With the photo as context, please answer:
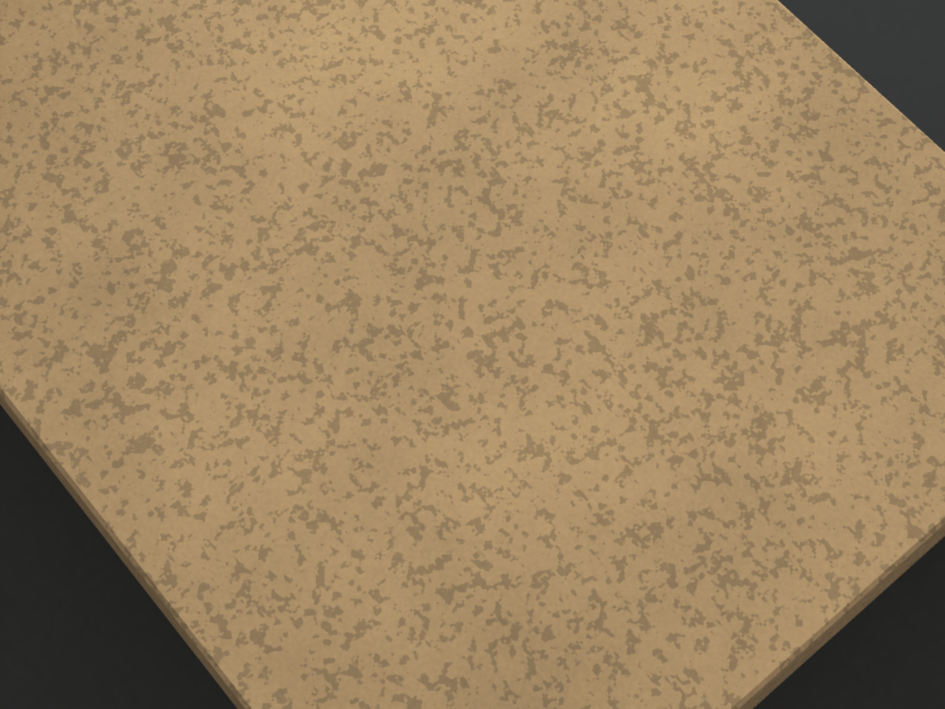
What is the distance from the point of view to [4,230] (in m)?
0.294

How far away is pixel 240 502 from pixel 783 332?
101 mm

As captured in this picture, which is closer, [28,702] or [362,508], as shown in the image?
[362,508]

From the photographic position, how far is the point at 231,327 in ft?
0.941

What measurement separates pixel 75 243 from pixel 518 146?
0.276 feet

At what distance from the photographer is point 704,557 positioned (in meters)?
0.271

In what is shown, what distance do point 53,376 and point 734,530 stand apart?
0.122 metres

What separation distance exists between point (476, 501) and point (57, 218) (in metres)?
0.095

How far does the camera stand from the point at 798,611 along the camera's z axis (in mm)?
267

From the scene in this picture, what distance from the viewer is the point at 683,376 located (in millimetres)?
284

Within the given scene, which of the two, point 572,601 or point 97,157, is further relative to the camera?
point 97,157

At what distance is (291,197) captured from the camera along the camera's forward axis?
29.7 centimetres

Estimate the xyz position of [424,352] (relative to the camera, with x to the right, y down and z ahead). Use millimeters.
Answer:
(-9, 0, 285)

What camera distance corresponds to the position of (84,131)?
0.303m

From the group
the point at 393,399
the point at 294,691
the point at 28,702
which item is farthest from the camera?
the point at 28,702

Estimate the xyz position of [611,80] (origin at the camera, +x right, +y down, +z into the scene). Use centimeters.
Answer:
(2.7, -5.3, 30.8)

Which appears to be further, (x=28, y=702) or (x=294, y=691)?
(x=28, y=702)

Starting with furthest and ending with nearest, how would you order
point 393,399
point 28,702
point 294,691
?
1. point 28,702
2. point 393,399
3. point 294,691

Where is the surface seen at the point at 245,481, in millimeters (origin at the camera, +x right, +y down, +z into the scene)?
(-39, 22, 275)

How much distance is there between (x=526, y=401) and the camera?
0.282m

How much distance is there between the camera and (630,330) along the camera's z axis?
0.942 ft

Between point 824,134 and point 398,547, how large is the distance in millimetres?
114

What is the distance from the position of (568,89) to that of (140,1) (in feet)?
0.282
